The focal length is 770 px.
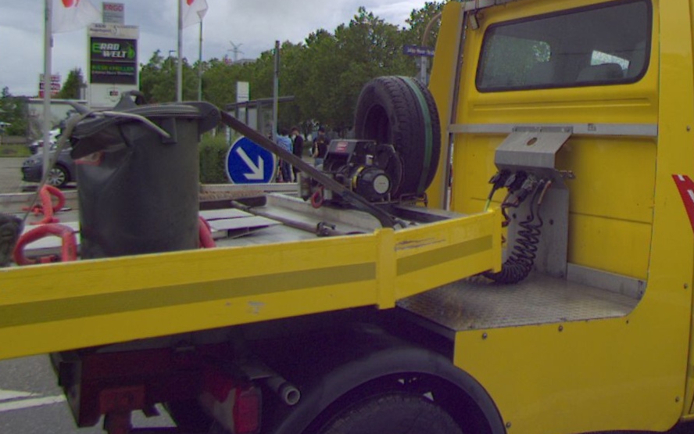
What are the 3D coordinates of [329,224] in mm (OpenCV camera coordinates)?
(-62, 27, 3086)

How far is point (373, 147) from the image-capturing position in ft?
11.0

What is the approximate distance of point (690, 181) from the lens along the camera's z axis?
3015 millimetres

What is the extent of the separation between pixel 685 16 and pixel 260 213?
6.44 ft

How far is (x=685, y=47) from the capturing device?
299cm

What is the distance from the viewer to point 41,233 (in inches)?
108

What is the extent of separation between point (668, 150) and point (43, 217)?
2.32 m

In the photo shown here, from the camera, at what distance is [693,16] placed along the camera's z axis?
302 cm

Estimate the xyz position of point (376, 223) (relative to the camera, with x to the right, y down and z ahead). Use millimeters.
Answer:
(120, 19, 2986)

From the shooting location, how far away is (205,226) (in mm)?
2906

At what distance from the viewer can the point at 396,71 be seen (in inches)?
135

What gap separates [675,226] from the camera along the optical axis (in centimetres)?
300

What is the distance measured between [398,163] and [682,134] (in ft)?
4.00

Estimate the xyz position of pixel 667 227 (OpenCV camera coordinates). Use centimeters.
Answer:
(128, 5, 297)

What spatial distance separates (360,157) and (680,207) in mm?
1337

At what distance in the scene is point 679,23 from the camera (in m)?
3.00

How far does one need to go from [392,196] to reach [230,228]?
0.83 metres
